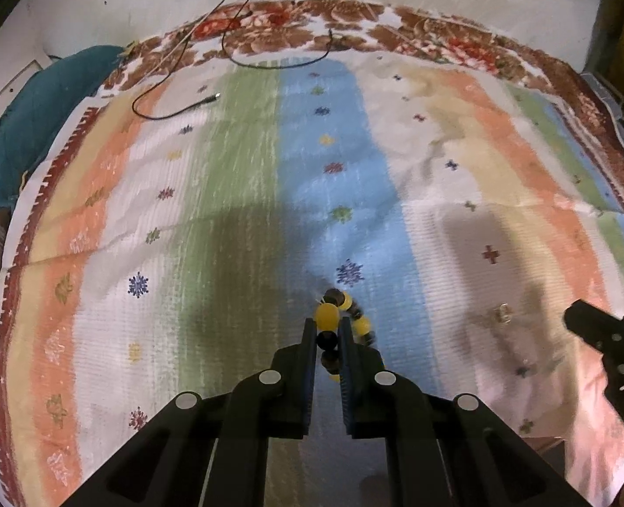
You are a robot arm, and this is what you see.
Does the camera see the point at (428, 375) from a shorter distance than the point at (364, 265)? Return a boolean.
true

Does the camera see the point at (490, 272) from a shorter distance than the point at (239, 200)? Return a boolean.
true

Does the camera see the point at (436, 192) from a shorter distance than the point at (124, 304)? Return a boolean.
false

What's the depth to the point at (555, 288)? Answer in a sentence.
From the viewpoint of this photo, the point at (555, 288) is 199 mm away.

